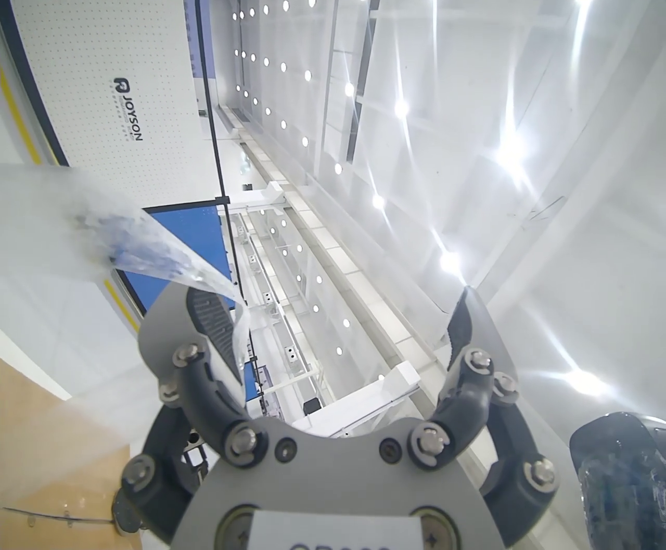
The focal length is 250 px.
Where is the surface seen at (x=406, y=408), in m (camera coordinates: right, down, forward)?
(2.065, 4.079, 7.525)

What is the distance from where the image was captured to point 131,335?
7.461 ft

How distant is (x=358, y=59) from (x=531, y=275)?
7.50 m

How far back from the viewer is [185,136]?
182.2 cm

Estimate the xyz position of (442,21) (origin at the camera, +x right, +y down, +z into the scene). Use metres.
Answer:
(2.219, -5.508, 4.985)

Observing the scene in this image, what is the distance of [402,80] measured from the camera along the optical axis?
623.5 centimetres

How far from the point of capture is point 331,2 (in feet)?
22.89

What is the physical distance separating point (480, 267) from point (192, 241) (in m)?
6.17

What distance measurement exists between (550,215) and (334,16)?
8352 millimetres

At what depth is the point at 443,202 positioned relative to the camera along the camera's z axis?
6.40 meters

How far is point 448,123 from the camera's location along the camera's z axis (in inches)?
223.02

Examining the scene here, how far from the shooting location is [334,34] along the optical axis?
24.339 ft

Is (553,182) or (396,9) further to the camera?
(396,9)

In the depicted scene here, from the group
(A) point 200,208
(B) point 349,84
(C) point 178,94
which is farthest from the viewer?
(B) point 349,84

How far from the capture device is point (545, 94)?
4.01 metres

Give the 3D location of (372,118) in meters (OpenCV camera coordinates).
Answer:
(0.996, -4.735, 7.405)

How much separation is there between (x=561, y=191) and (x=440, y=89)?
3.47 meters

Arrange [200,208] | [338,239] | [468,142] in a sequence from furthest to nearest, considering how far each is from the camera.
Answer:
[338,239]
[468,142]
[200,208]

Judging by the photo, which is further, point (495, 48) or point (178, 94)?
point (495, 48)

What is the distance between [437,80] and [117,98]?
6.43 meters

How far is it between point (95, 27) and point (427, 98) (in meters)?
6.51

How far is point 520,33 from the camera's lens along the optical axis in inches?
155.98

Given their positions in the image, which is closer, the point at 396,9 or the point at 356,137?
the point at 396,9
